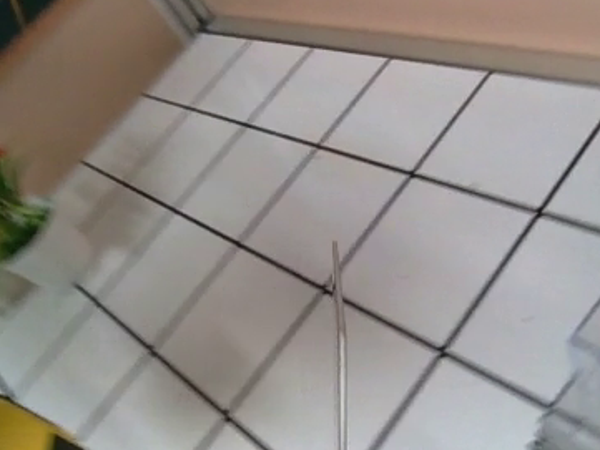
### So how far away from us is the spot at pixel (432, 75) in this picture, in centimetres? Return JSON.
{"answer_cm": 50.2}

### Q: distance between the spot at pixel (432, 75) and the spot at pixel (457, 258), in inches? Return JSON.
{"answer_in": 7.0}

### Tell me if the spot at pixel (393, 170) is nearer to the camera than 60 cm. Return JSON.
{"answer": true}

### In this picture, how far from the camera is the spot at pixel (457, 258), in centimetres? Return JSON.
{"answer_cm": 38.3}

